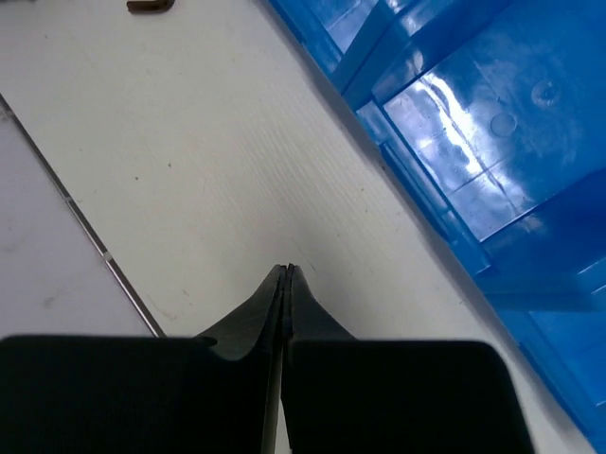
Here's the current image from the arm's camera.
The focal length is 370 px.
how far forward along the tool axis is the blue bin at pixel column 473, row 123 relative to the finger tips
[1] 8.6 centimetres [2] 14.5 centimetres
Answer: 2
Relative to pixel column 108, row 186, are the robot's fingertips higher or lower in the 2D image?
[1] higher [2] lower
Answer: 2
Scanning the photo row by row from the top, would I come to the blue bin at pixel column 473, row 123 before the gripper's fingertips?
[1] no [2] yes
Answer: 2
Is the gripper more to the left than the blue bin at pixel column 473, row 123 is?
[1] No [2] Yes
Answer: 2
